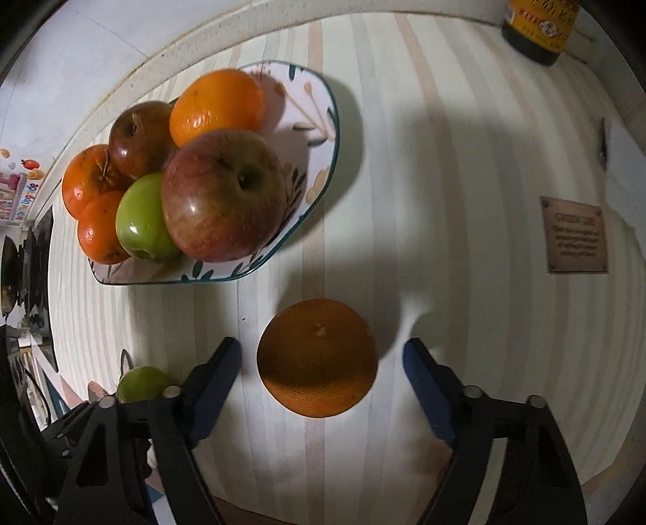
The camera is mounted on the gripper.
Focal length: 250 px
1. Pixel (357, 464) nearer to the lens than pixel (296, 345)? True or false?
False
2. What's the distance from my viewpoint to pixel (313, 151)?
I'd estimate 4.8 inches.
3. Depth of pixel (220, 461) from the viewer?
That's 6.1 inches.
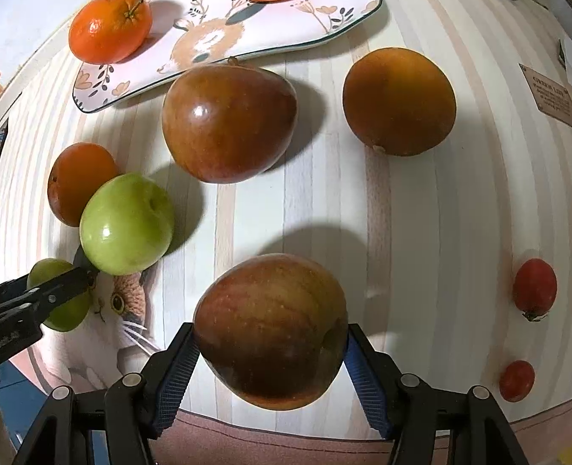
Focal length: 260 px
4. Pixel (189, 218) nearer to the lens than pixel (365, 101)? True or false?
False
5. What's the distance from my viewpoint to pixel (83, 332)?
I'd estimate 6.5 inches.
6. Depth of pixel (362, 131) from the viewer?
That's 4.5 inches.
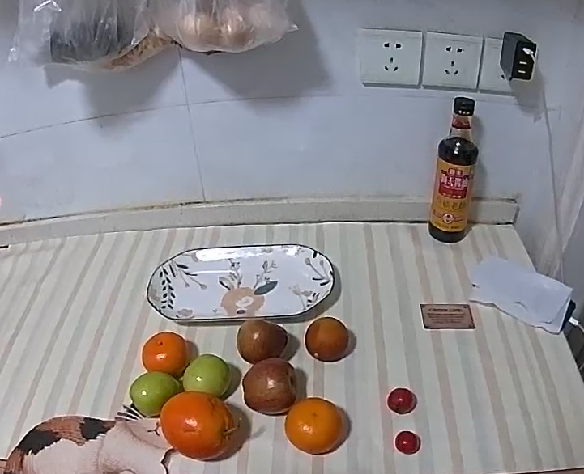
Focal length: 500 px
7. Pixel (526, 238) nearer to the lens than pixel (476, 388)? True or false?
False
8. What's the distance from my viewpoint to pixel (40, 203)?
I'd estimate 33.9 inches.
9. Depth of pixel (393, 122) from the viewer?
That's 29.9 inches.
